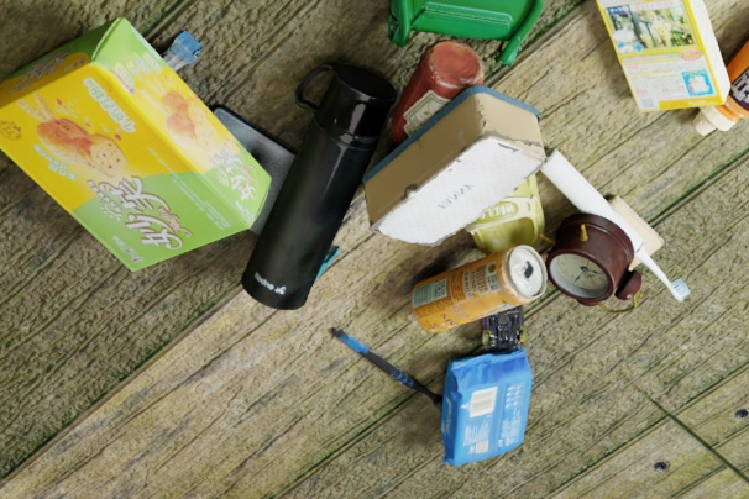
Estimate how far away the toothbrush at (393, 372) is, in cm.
127.3
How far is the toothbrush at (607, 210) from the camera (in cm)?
115.7
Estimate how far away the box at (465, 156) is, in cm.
100.3
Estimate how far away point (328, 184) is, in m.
1.042
